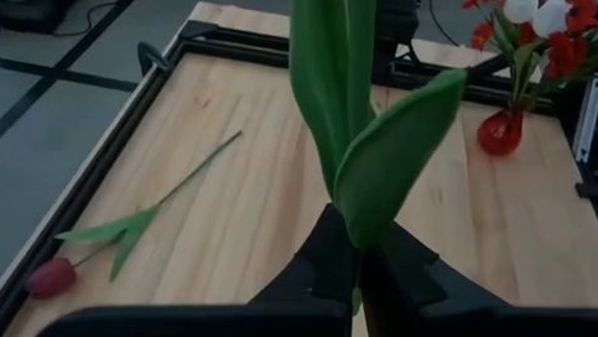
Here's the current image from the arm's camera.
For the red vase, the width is 0.069 m.
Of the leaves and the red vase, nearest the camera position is the leaves.
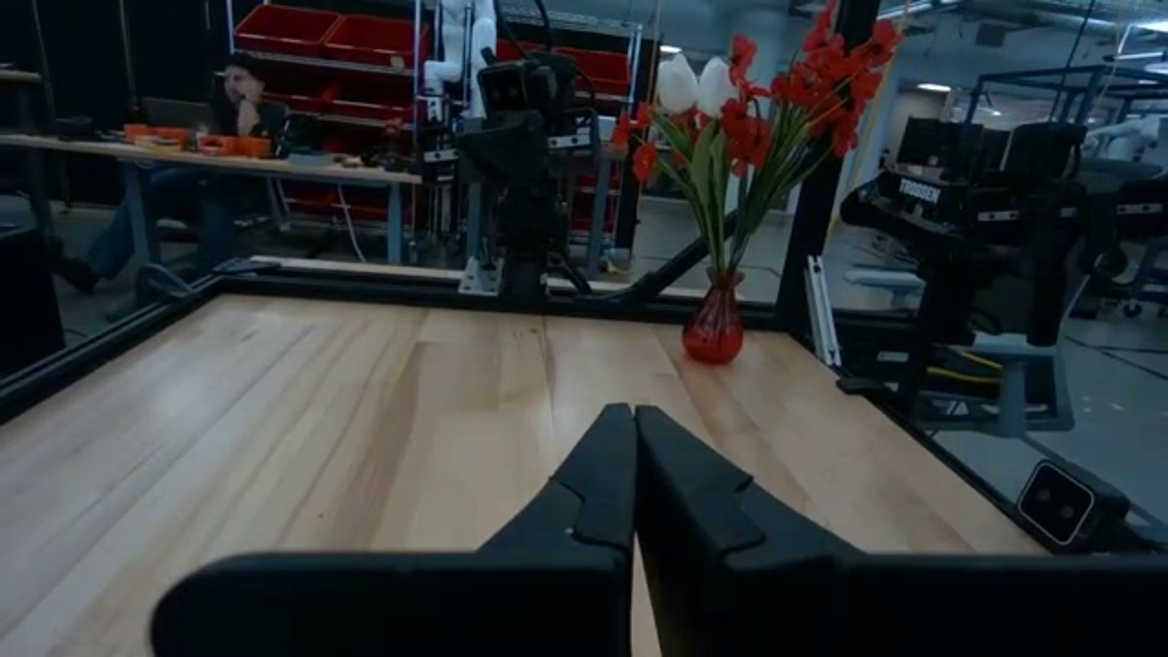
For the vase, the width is 0.055 m.
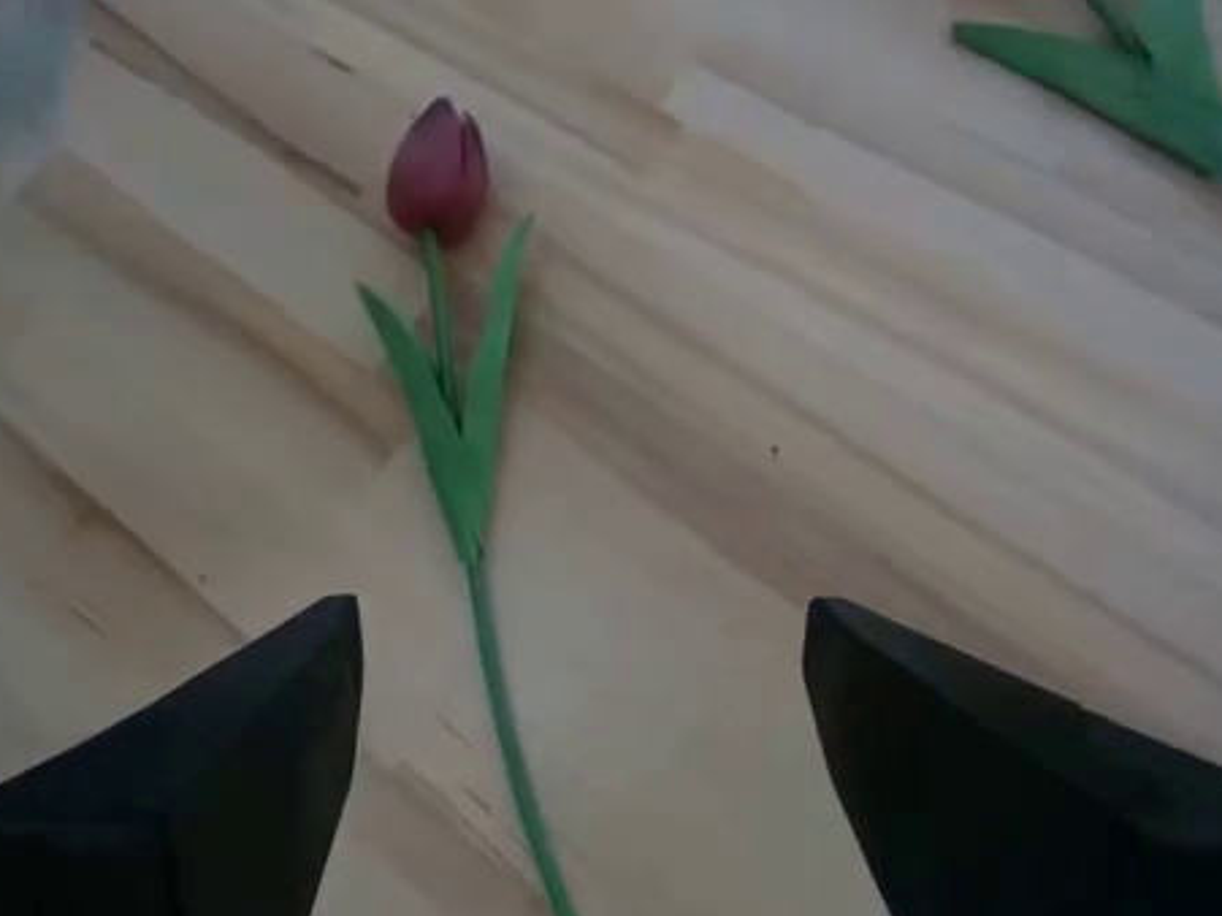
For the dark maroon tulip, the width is 0.036 m.
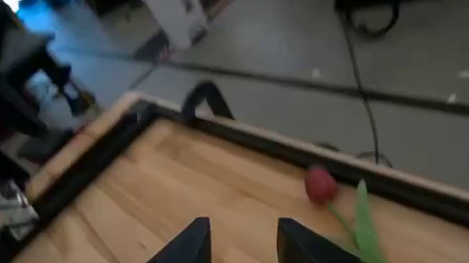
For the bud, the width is 0.034 m.
